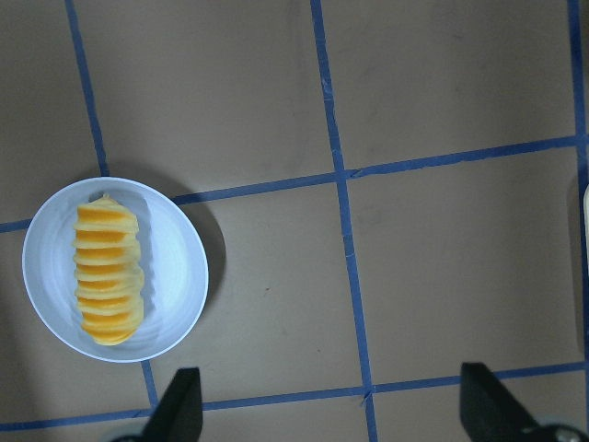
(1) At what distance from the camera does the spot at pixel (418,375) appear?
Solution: about 0.471 m
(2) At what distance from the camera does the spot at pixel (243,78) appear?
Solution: about 0.430 m
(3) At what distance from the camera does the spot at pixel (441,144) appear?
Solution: about 0.428 m
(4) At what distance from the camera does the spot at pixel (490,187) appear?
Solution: about 0.432 m
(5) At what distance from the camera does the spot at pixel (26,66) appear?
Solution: about 0.442 m
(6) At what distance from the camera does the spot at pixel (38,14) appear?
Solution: about 0.432 m
